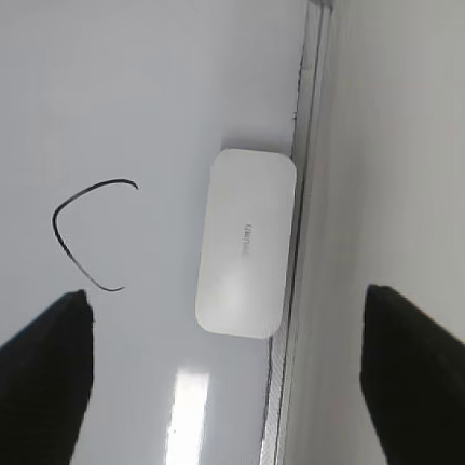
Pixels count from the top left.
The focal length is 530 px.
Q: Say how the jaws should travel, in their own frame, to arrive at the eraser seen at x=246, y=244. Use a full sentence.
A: You'd move 2.1 centimetres to the right, 11.1 centimetres down and 25.2 centimetres forward.
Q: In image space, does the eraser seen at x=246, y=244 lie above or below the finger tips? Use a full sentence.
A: In the picture, the eraser seen at x=246, y=244 is above the finger tips.
